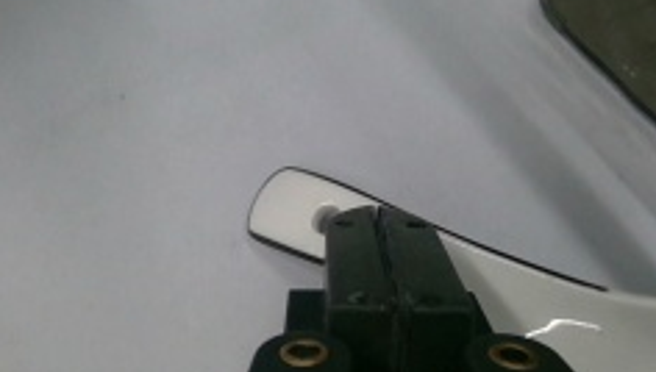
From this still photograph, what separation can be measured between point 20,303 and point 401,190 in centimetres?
8.4

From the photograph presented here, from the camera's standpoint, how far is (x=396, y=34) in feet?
0.485

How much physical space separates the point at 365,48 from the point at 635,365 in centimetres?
9.0

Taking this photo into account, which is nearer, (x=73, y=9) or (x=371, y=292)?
(x=371, y=292)

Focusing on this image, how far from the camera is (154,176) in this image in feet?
0.447

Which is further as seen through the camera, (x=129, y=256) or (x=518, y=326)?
(x=129, y=256)

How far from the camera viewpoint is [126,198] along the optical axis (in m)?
0.134

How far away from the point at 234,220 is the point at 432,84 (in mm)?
54

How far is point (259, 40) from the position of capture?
0.152 metres

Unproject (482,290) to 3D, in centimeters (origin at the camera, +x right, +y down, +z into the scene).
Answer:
(2.5, 1.7, 10.0)

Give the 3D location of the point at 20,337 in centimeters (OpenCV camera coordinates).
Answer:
(-6.4, 3.1, 12.1)

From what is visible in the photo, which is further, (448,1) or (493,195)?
(448,1)

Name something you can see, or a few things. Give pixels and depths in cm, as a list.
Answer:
- spoon (296, 212): 12.7 cm

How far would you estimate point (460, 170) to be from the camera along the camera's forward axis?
129 mm

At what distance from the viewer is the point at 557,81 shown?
0.448ft

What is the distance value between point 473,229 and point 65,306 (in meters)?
0.086

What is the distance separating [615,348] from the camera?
0.307ft

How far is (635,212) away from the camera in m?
0.120
